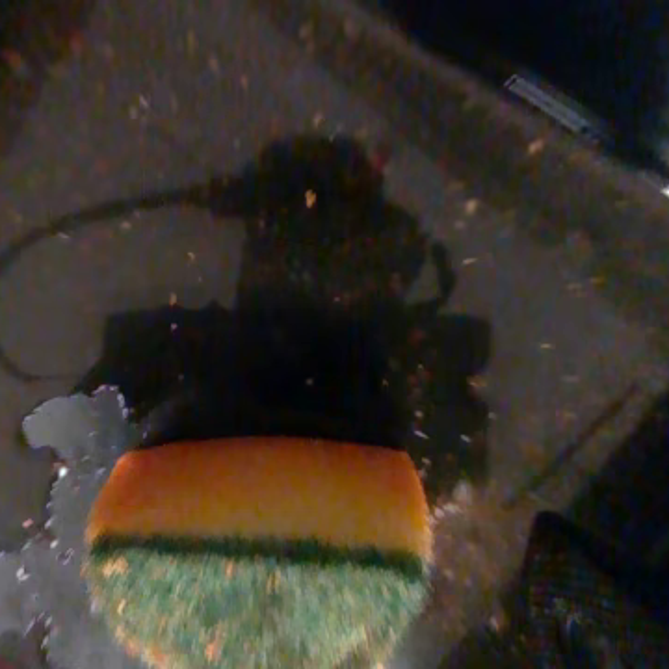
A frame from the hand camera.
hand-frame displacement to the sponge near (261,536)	1 mm right, 3 mm up, 0 mm back.
